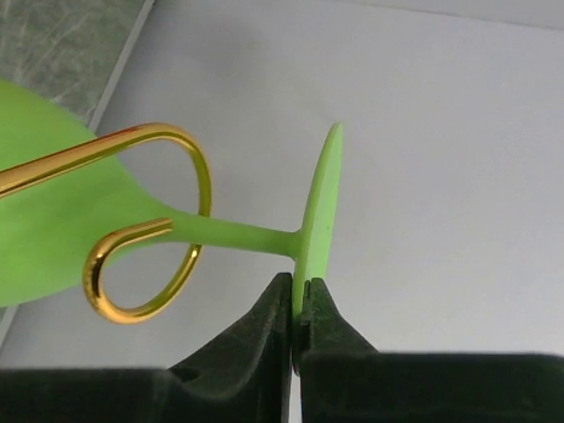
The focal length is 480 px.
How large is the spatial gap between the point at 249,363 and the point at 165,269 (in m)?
0.382

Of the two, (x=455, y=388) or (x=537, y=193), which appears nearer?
(x=455, y=388)

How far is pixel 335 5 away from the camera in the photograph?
470 millimetres

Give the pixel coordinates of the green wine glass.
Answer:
(17, 246)

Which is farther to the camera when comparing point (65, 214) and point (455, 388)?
point (65, 214)

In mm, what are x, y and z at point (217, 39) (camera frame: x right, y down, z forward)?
(-65, -176, 502)

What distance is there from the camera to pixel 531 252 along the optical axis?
353 millimetres

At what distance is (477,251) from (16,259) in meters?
0.324

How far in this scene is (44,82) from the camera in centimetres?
41.1

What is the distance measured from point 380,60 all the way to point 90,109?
272 mm

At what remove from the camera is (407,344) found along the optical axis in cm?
36.4

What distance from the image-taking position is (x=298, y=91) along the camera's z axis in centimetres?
45.7

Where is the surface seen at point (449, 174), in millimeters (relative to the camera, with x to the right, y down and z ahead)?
(139, -31, 389)

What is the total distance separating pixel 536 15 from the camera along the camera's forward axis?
389 millimetres

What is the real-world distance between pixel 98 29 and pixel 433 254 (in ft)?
1.161

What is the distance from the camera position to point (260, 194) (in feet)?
1.440

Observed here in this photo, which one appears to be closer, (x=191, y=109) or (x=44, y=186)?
(x=44, y=186)

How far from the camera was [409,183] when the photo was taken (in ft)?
1.306
